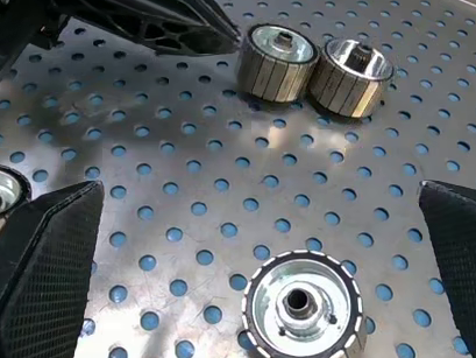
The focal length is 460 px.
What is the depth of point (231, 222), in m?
0.189
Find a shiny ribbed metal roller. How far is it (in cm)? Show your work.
Location: (277, 55)
Opposite edges: (264, 99), (287, 29)
Size in pixels = sqrt((287 - 264)^2 + (99 - 29)^2) = 74 px
Actual size ≈ 3.7 cm
Distance from the camera = focal length * actual size / size in pixels = 460 * 3.7 / 74 = 23.0 cm
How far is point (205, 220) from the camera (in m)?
0.188
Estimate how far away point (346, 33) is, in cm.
27.6
